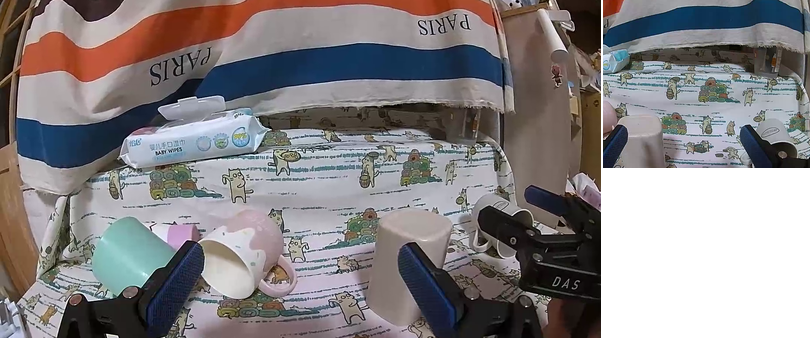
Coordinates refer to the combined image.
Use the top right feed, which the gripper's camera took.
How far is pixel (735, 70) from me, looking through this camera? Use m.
0.409 metres

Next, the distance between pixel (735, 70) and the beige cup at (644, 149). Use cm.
33.7 centimetres

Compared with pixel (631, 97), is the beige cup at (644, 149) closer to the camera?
yes

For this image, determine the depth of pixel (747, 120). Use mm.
358 millimetres

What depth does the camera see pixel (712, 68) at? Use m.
0.409 metres

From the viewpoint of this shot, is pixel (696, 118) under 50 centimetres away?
yes

